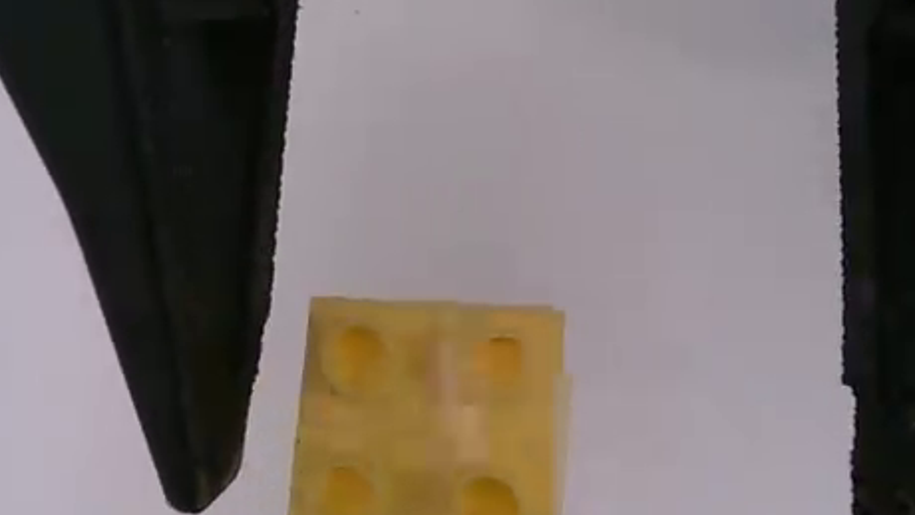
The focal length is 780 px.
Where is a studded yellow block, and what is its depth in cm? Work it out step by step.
Position in the image: (424, 438)
Opposite edges: (294, 476), (559, 501)
Size in pixels = sqrt((559 - 294)^2 + (501 - 476)^2) = 266 px
Physical size ≈ 3.1 cm
Distance from the camera = focal length * physical size / size in pixels = 780 * 3.1 / 266 = 9.1 cm
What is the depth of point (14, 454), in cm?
31.5
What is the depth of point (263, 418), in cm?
31.7
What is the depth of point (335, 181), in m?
0.352
